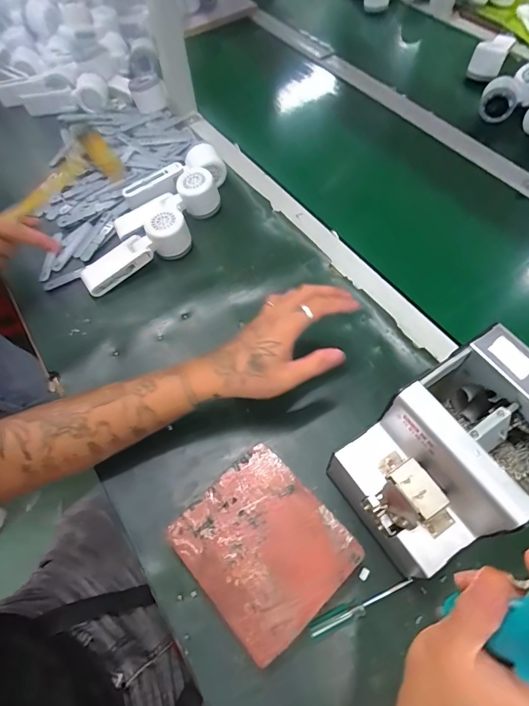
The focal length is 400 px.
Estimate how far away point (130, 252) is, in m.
0.545
